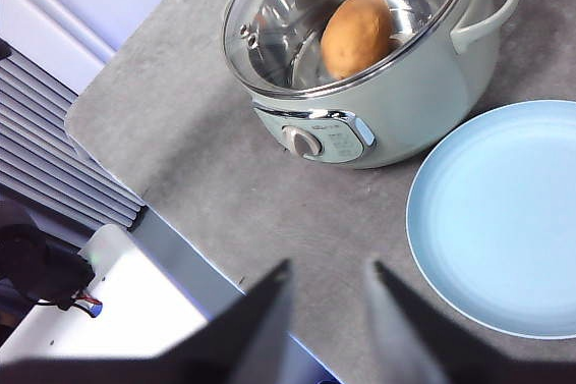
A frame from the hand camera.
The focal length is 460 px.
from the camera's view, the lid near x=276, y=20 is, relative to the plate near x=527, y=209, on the left.
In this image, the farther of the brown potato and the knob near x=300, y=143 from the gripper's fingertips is the brown potato.
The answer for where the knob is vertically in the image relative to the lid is down.
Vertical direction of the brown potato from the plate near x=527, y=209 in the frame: up
